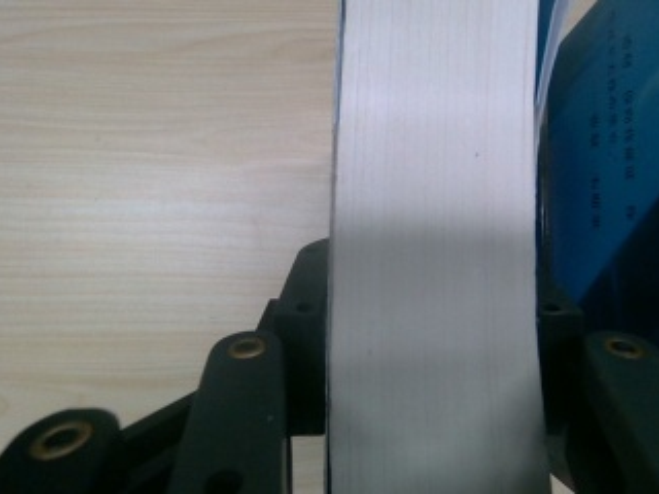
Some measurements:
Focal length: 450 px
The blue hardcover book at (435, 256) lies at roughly 0.073 m from the camera.
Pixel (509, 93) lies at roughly 0.075 m from the camera.
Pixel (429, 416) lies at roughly 0.070 m from the camera.
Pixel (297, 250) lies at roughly 0.308 m from the camera.
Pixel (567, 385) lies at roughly 0.075 m from the camera.
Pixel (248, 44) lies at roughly 0.321 m from the camera.
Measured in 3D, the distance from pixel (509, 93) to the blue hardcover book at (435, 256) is 0.031 m.
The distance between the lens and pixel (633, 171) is 0.126 m.
